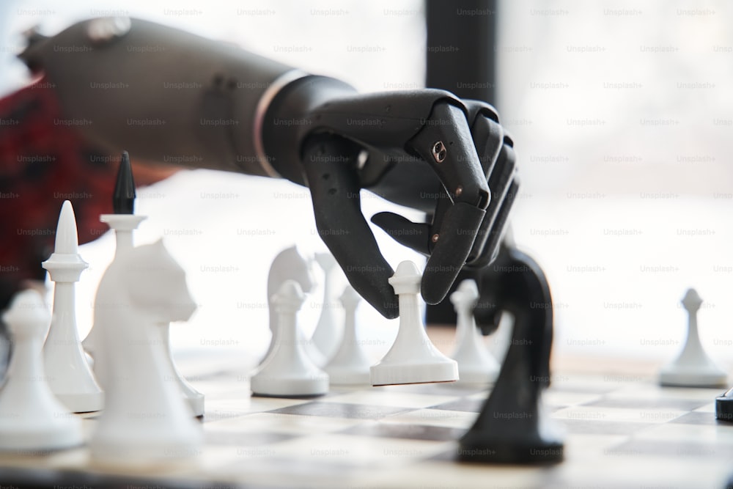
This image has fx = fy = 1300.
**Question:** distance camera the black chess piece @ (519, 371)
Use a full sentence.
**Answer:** The camera sees the black chess piece @ (519, 371) at a depth of 39.3 cm.

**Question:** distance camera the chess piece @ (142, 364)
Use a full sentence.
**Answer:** The camera sees the chess piece @ (142, 364) at a depth of 37.7 cm.

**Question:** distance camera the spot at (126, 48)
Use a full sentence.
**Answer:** The camera sees the spot at (126, 48) at a depth of 57.0 cm.

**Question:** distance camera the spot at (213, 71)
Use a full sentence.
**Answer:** The camera sees the spot at (213, 71) at a depth of 53.8 cm.

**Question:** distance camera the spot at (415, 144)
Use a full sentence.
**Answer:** The camera sees the spot at (415, 144) at a depth of 42.5 cm.

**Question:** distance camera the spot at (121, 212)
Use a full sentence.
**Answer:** The camera sees the spot at (121, 212) at a depth of 44.3 cm.

